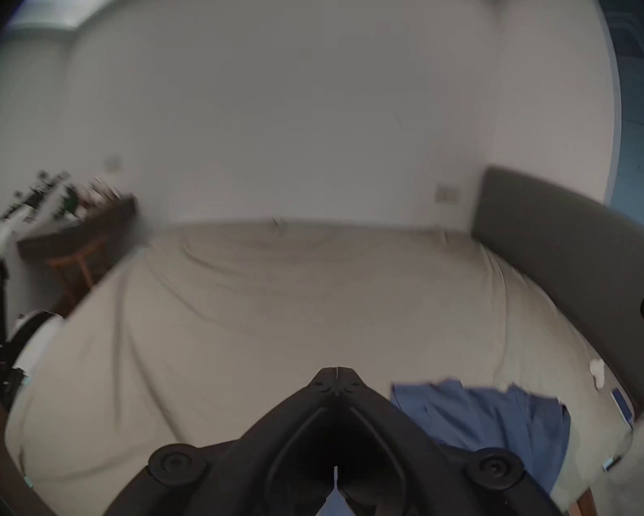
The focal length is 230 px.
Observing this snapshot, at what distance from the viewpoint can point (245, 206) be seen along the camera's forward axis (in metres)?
1.272

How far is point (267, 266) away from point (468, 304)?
2.412 feet

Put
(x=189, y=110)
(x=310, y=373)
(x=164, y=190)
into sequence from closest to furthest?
(x=310, y=373)
(x=189, y=110)
(x=164, y=190)

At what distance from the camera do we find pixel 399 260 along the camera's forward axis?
0.937 meters

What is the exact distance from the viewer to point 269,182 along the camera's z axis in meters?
1.218

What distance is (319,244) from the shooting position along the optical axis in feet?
3.465

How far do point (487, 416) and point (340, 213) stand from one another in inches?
46.17

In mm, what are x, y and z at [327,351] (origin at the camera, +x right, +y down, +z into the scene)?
(12, 220, 519)

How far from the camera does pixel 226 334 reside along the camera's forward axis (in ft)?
1.807

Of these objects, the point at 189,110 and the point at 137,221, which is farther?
the point at 137,221

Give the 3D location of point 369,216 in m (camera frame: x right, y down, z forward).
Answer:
(0.273, -0.245, 1.323)

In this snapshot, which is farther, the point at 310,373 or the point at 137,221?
the point at 137,221

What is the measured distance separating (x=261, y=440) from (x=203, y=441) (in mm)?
417

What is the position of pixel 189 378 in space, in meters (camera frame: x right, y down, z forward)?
(-0.300, 0.262, 0.419)

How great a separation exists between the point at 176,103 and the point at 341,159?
1019mm

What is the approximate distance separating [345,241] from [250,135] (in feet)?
2.472

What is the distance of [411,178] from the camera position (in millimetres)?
1217

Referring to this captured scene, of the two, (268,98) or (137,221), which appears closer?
(268,98)

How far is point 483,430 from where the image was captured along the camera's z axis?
0.302m

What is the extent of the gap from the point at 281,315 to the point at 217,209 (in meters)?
0.934

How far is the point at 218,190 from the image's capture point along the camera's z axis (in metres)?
1.222

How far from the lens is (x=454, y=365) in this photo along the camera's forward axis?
46.3 cm

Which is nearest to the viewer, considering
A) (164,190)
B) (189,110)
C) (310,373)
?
(310,373)
